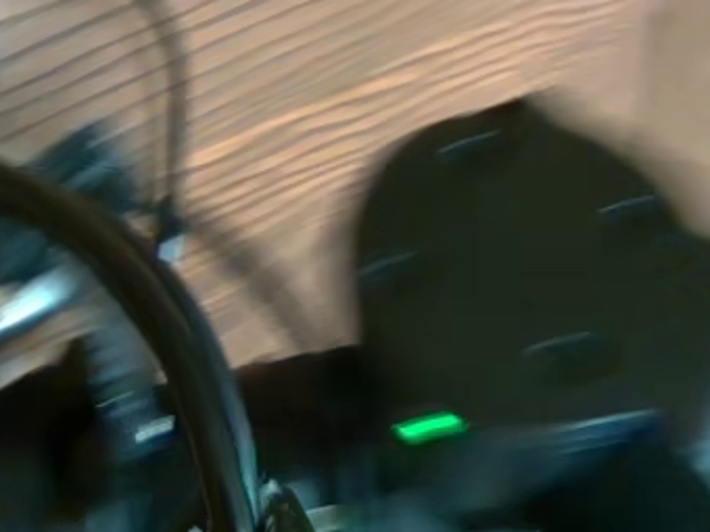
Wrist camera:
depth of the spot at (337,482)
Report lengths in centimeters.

~15.7cm

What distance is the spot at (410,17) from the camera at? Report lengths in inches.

~15.4in

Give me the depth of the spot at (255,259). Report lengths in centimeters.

~32.7cm

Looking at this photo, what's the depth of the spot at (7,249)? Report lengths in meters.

~0.142m

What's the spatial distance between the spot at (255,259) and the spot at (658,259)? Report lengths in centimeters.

~23.8cm

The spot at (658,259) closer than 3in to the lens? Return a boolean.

False

